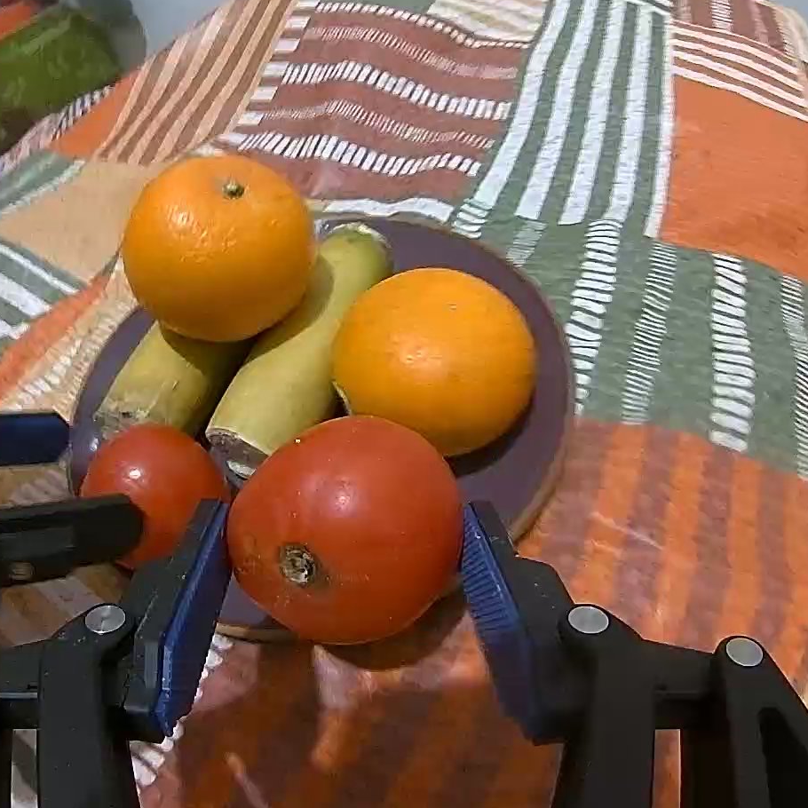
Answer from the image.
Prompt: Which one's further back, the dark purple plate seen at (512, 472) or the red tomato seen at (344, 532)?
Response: It would be the dark purple plate.

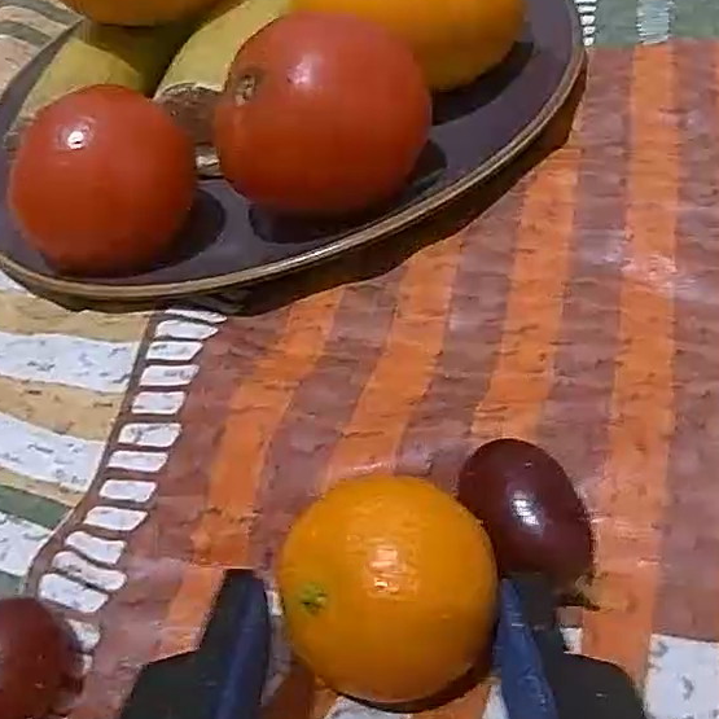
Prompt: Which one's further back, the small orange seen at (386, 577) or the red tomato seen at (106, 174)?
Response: It would be the red tomato.

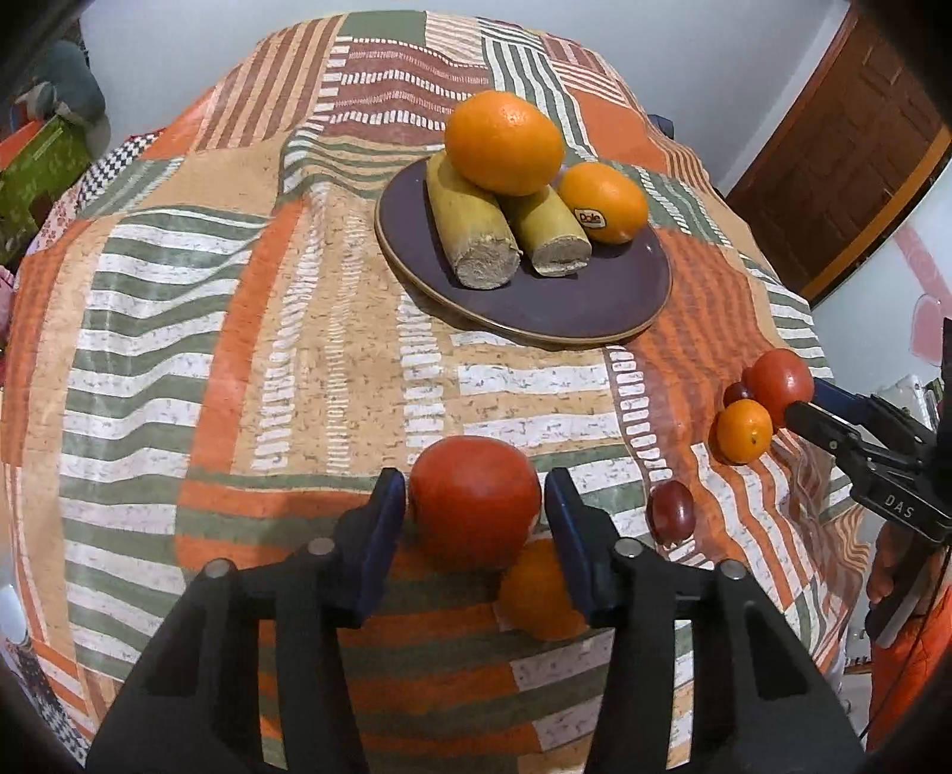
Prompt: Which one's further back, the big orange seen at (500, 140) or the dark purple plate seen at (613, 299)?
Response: It would be the dark purple plate.

